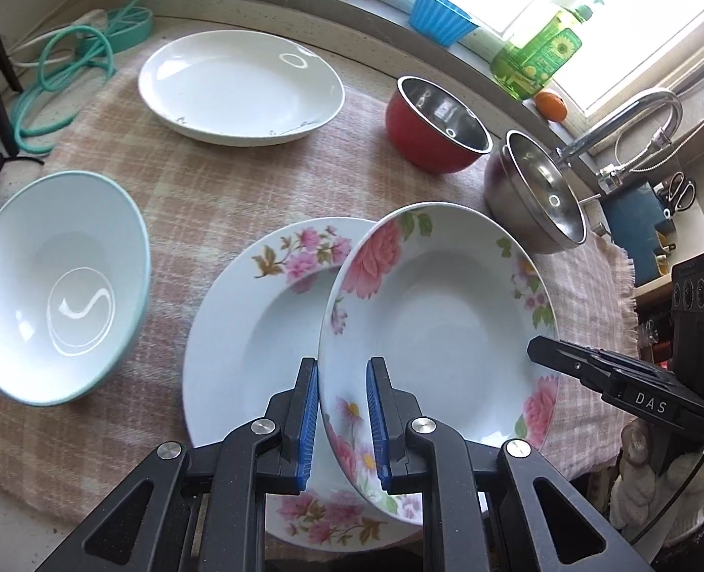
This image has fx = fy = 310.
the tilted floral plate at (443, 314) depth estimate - 0.183 metres.
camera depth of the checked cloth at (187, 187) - 0.183 metres.
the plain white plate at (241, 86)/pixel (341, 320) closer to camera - Pixel (341, 320).
